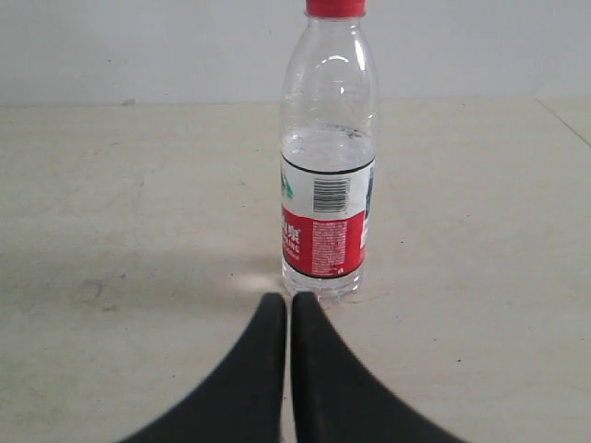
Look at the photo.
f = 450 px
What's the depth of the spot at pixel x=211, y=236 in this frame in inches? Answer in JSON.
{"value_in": 16.5}
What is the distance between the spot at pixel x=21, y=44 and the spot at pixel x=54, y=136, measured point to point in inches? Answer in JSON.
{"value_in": 5.7}
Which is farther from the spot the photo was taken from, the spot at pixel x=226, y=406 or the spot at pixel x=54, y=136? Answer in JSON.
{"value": "spot at pixel x=54, y=136"}
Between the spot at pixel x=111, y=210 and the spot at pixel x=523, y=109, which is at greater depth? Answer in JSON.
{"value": "spot at pixel x=523, y=109"}
